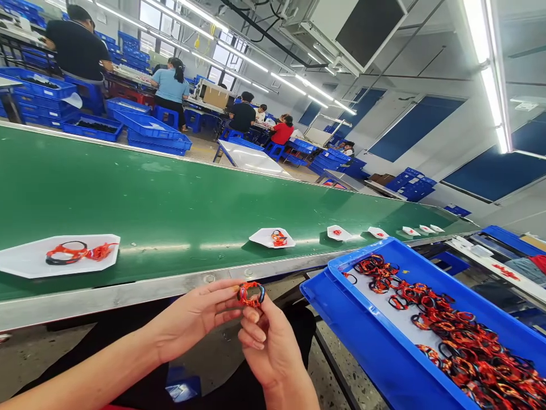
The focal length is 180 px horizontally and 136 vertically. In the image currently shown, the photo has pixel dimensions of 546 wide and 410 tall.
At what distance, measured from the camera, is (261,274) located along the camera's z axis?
0.38 m

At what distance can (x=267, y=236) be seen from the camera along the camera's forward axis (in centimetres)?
47.8

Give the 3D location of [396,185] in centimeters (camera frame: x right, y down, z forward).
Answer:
(464.4, -95.2, 698.7)

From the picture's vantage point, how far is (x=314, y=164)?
4876mm

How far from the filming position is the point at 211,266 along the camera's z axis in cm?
34.4

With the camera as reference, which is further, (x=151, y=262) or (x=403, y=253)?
(x=403, y=253)

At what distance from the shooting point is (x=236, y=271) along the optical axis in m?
0.35

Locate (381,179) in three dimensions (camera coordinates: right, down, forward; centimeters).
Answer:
(423.8, -133.6, 720.5)

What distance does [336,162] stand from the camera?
466.2 cm

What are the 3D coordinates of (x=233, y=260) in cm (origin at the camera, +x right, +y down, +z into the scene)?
(-8.7, 15.8, 38.0)

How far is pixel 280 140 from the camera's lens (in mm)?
3837

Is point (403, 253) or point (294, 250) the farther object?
point (403, 253)

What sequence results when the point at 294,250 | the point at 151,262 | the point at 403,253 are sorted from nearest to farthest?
the point at 151,262
the point at 294,250
the point at 403,253

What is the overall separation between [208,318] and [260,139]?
5242 millimetres

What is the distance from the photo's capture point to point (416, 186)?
6826 millimetres

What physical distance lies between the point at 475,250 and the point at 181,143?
3194 mm

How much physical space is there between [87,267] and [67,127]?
9.225 feet

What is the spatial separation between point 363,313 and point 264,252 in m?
0.24

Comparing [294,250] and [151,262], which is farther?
[294,250]

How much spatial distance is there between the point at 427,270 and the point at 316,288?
41.4 cm

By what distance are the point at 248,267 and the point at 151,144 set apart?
94.42 inches

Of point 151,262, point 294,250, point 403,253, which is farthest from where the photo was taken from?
point 403,253

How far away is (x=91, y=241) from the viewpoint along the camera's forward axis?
275 millimetres
